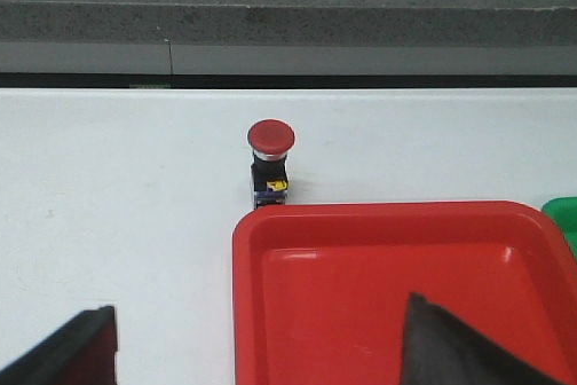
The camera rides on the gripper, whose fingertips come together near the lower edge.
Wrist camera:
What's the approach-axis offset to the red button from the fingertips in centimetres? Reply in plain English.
Along the tool axis, the red button sits beyond the tool tip by 35.1 cm.

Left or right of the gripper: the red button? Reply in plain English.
Aligning the TCP with the red button requires a shift to the right.

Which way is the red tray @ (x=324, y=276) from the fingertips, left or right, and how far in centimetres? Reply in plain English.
Lining my fingers up with the red tray takes a sideways move of 5.8 cm right.

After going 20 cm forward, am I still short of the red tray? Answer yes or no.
yes

